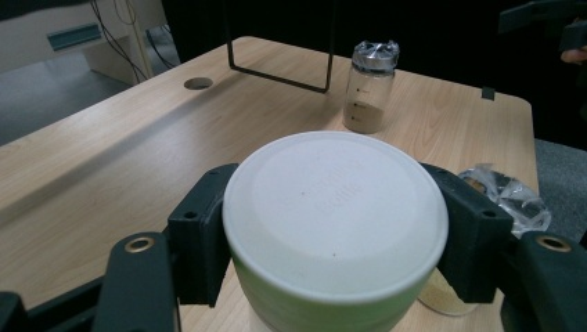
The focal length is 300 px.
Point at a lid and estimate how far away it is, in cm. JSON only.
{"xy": [335, 217], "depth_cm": 7.6}
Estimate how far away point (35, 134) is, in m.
0.463
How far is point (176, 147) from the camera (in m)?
0.450
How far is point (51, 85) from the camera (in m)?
1.874
